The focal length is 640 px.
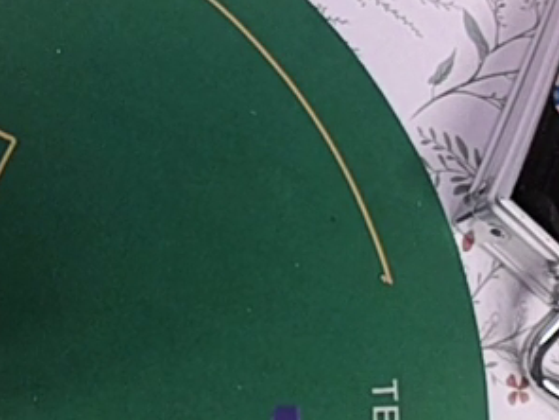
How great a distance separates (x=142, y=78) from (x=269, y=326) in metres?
0.098

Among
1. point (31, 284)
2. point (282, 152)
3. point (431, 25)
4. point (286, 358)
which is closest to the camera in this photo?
point (31, 284)

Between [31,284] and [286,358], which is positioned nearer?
[31,284]

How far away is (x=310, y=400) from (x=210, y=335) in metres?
0.041

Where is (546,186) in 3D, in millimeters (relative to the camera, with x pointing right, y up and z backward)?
(120, 11, -273)

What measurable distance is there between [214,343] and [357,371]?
53 mm

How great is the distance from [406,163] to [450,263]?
0.143 ft

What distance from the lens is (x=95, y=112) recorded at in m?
0.214

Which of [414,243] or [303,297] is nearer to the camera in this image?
[303,297]

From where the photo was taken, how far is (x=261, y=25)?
25.0 cm

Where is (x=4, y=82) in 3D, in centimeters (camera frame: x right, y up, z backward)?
(-9.4, 4.4, -20.5)

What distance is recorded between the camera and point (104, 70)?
220 millimetres

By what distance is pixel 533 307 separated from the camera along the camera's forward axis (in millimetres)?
262

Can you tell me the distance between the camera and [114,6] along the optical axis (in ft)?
0.752

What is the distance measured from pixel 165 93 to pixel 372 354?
11.9cm

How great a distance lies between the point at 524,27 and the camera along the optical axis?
0.316 metres

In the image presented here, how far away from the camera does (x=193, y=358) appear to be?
0.201 metres

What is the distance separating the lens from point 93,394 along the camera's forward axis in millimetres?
186

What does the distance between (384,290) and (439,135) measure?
7.7 centimetres

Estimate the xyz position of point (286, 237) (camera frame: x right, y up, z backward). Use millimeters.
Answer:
(2, -10, -226)

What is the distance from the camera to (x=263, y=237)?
22.3 centimetres

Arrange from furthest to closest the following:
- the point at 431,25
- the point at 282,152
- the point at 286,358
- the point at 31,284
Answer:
the point at 431,25 > the point at 282,152 > the point at 286,358 > the point at 31,284
